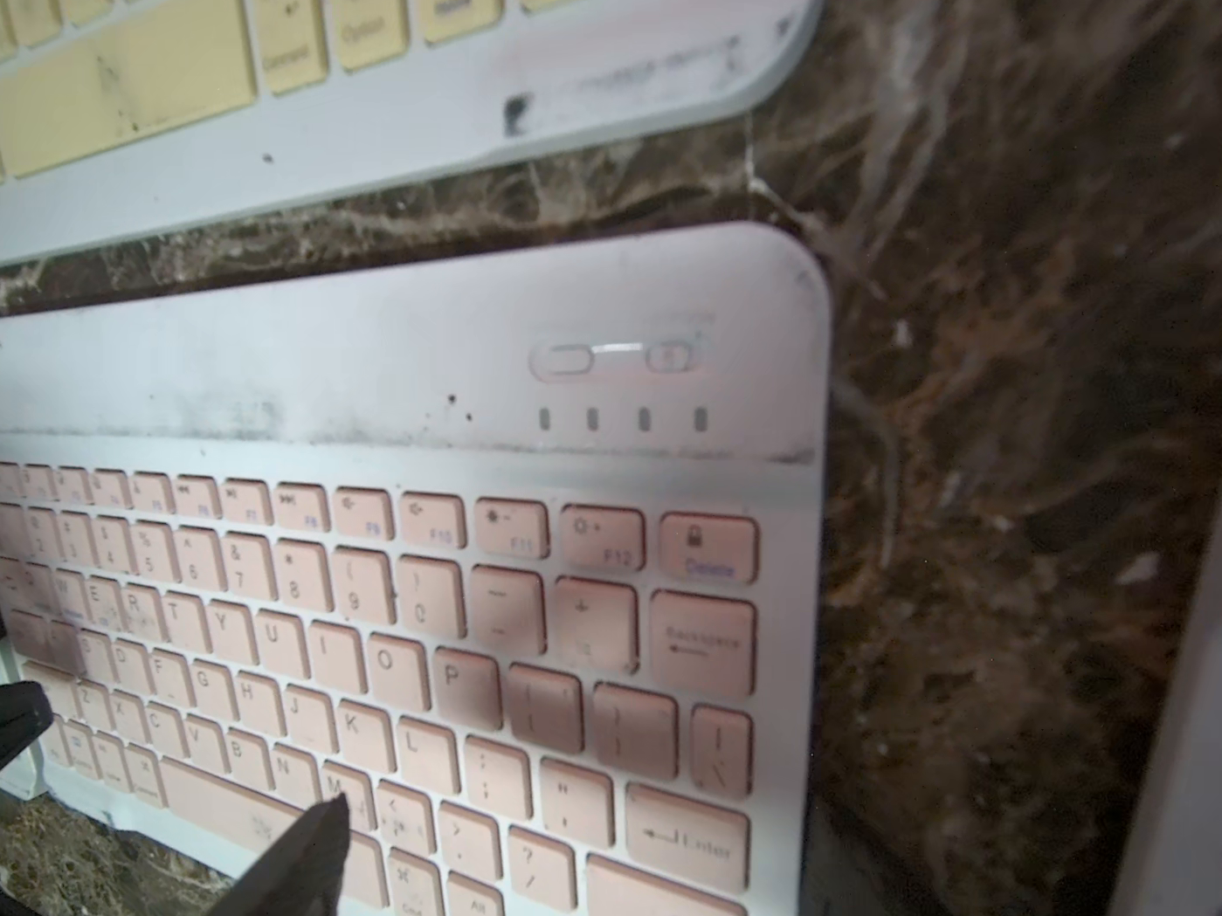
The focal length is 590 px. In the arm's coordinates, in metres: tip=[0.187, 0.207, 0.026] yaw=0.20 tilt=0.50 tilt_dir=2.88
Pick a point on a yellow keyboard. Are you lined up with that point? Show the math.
Yellow keyboard: at (26, 77)
Going straight down, the gripper lands at: (593, 793)
Error right in the image ≈ -0.135 m
Error up in the image ≈ 0.123 m
Image right, in the arm's axes = (cos(yaw), sin(yaw)) = (cos(0.20), sin(0.20)) = (0.980, 0.199)
Image up, in the arm's axes = (-sin(yaw), cos(yaw)) = (-0.199, 0.980)
Move = error right * image right + error up * image up = -0.135 * (0.980, 0.199) + 0.123 * (-0.199, 0.980) = (-0.157, 0.094) m
Goal = tip + move = (0.187, 0.207) + (-0.157, 0.094) = (0.030, 0.301) m
Length of the move = sqrt((-0.157)^2 + 0.094^2) = 0.183 m
Lined up (within 0.02 m)? 0.183 >= 0.02, so no
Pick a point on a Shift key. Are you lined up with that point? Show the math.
Shift key: at (643, 910)
Going straight down, the gripper lands at: (593, 793)
Error right in the image ≈ 0.009 m
Error up in the image ≈ -0.019 m
Image right, in the arm's axes = (cos(yaw), sin(yaw)) = (cos(0.20), sin(0.20)) = (0.980, 0.199)
Image up, in the arm's axes = (-sin(yaw), cos(yaw)) = (-0.199, 0.980)
Move = error right * image right + error up * image up = 0.009 * (0.980, 0.199) + (-0.019) * (-0.199, 0.980) = (0.013, -0.017) m
Goal = tip + move = (0.187, 0.207) + (0.013, -0.017) = (0.200, 0.190) m
Length of the move = sqrt(0.013^2 + (-0.017)^2) = 0.021 m
Lined up (within 0.02 m)? 0.021 >= 0.02, so no
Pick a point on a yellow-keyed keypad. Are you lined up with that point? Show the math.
Yellow-keyed keypad: at (282, 30)
Going straight down, the gripper lands at: (593, 793)
Error right in the image ≈ -0.058 m
Error up in the image ≈ 0.118 m
Image right, in the arm's axes = (cos(yaw), sin(yaw)) = (cos(0.20), sin(0.20)) = (0.980, 0.199)
Image up, in the arm's axes = (-sin(yaw), cos(yaw)) = (-0.199, 0.980)
Move = error right * image right + error up * image up = -0.058 * (0.980, 0.199) + 0.118 * (-0.199, 0.980) = (-0.080, 0.104) m
Goal = tip + move = (0.187, 0.207) + (-0.080, 0.104) = (0.107, 0.311) m
Length of the move = sqrt((-0.080)^2 + 0.104^2) = 0.131 m
Lined up (within 0.02 m)? 0.131 >= 0.02, so no
